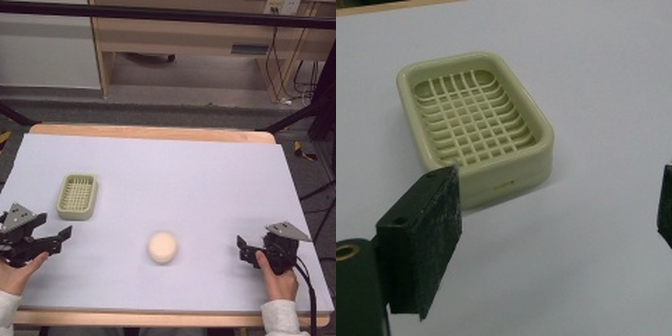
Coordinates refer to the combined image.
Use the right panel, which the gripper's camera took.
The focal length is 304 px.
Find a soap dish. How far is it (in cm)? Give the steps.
Position in the image: (476, 126)
Edge pixels: (416, 147), (535, 105)
Size in the image = sqrt((535 - 416)^2 + (147 - 105)^2) = 126 px
Physical size ≈ 8.4 cm
Depth = focal length * physical size / size in the image = 304 * 8.4 / 126 = 20.3 cm
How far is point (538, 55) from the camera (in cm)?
31.3
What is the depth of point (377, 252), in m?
0.068
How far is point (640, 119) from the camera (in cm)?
25.7
